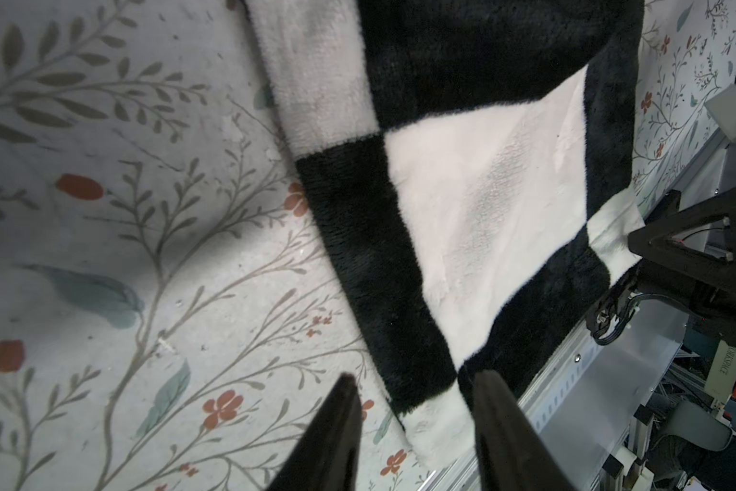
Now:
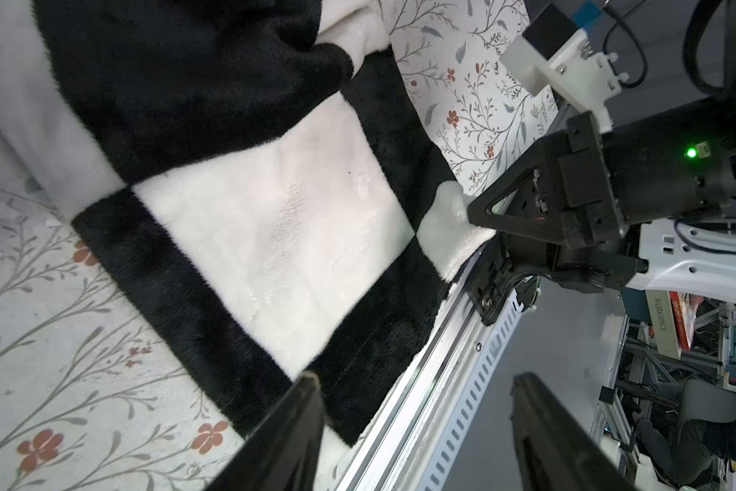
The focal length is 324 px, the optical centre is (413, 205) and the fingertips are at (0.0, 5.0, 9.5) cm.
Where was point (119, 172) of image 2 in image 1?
[377, 111]
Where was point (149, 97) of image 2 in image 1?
[449, 1]
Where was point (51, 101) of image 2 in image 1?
out of view
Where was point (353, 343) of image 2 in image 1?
[503, 334]
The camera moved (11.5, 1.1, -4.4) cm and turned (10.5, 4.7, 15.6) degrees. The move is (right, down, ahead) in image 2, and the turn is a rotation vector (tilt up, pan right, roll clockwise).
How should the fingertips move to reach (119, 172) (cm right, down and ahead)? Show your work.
In image 1: (377, 111)
Lens distortion: small
With the camera's turn undone = (377, 111) rotated by (-10.5, -4.7, -15.6) degrees = (336, 187)
Parallax in x = 336 − 119 = 217 px
Pixels from centre = 336 − 413 = -77 px
Depth = (focal length × move right − pixels from centre × move ahead) / parallax = (324 × 11.5 − (-77) × (-4.4)) / 217 = (3726 − 338.8) / 217 = 3387.2 / 217 = 15.6 cm
Right of the camera = (x − centre x) × depth / focal length = (119 − 413) × 15.6 / 324 = -14.2 cm
Down from the camera = (y − centre y) × depth / focal length = (172 − 205) × 15.6 / 324 = -1.6 cm
Offset = (right, down, depth) − fingertips = (-14.2, -1.6, 15.6) − (0.0, 5.0, 9.5) = (-14.2, -6.6, 6.1) cm
Between the fingers? no
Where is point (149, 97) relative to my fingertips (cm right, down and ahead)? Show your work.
In image 1: (449, 1)
Lens distortion: small
With the camera's turn undone = (449, 1) rotated by (-10.5, -4.7, -15.6) degrees = (377, 77)
Parallax in x = 377 − 149 = 228 px
Pixels from centre = 377 − 413 = -36 px
Depth = (focal length × move right − pixels from centre × move ahead) / parallax = (324 × 11.5 − (-36) × (-4.4)) / 228 = (3726 − 158.4) / 228 = 3567.6 / 228 = 15.6 cm
Right of the camera ≈ -12.7 cm
Down from the camera ≈ -4.9 cm
Offset = (right, down, depth) − fingertips = (-12.7, -4.9, 15.6) − (0.0, 5.0, 9.5) = (-12.7, -9.9, 6.1) cm
Between the fingers? no
